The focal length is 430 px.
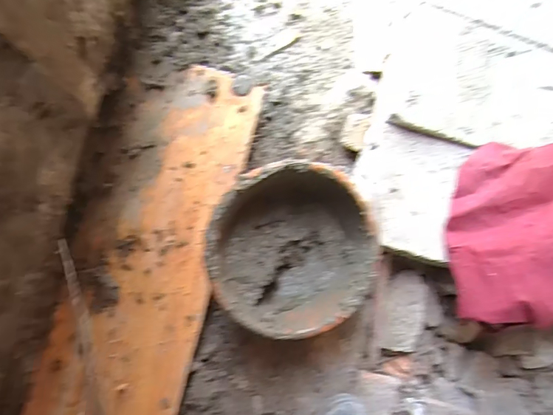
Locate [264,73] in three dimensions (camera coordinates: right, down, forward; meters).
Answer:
(-0.022, -0.252, 0.810)

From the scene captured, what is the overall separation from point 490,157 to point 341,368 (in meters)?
0.446

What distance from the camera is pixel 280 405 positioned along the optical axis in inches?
30.45

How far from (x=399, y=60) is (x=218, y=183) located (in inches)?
15.18

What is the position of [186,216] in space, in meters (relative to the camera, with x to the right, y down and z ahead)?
(-0.153, 0.016, 0.729)

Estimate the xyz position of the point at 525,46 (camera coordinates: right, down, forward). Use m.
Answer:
(0.407, -0.264, 0.704)

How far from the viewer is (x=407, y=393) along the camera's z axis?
0.821 metres

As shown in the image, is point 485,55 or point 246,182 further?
point 485,55

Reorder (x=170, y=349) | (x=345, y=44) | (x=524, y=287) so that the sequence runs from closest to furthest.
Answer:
(x=524, y=287), (x=170, y=349), (x=345, y=44)

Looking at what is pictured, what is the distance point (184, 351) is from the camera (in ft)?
2.315

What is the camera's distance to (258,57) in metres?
0.814

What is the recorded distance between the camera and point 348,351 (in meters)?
0.788

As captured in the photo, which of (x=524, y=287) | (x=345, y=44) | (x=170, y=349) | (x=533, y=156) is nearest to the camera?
(x=524, y=287)

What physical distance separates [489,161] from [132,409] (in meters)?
0.703

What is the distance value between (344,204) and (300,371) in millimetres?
321

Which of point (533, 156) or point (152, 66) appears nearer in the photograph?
point (533, 156)

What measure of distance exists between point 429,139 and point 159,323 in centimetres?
54.3

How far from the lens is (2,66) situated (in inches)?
17.10

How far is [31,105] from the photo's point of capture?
49.9 centimetres

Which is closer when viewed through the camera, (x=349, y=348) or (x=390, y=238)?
(x=390, y=238)

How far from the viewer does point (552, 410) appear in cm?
84.6

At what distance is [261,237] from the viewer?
0.680 meters

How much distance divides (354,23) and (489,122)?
306 millimetres
